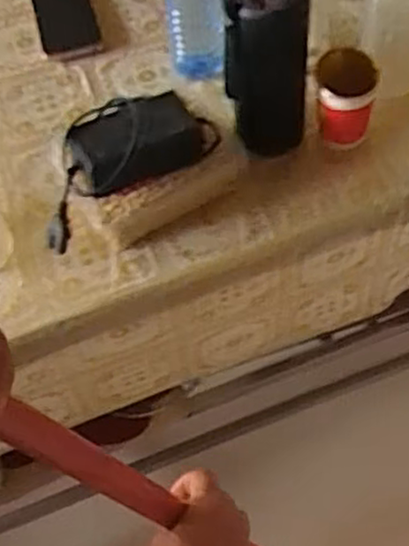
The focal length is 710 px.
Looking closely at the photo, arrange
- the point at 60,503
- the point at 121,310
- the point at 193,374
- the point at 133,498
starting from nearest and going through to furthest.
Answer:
the point at 133,498, the point at 121,310, the point at 193,374, the point at 60,503

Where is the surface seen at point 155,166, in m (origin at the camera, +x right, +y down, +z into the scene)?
(-0.045, -0.098, 0.672)

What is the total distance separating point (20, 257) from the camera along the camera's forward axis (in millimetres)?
752

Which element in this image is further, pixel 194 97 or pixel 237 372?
pixel 237 372

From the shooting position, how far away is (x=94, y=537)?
3.907 feet

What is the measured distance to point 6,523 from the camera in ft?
3.945

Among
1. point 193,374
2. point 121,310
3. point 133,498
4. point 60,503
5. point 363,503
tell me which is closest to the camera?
point 133,498

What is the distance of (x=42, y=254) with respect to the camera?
74.6 centimetres

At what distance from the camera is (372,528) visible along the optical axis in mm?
1349

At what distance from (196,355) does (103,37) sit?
1.339 feet

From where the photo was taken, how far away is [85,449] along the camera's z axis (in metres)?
0.390

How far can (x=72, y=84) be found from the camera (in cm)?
87.2

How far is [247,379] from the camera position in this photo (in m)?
1.090

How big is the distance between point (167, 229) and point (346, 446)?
849 mm

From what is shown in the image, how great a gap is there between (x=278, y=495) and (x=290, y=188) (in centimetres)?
86.4

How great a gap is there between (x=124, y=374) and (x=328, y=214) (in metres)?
0.291

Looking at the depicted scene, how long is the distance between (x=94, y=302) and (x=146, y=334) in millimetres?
77

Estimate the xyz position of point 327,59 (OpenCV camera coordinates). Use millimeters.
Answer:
(129, -221, 747)

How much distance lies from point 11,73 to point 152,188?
32.0 centimetres

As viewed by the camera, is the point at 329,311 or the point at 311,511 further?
the point at 311,511

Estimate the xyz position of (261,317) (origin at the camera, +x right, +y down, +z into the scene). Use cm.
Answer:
(6.6, 5.2, 81.8)

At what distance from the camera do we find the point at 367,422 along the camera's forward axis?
140.0 cm

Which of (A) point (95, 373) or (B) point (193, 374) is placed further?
(B) point (193, 374)
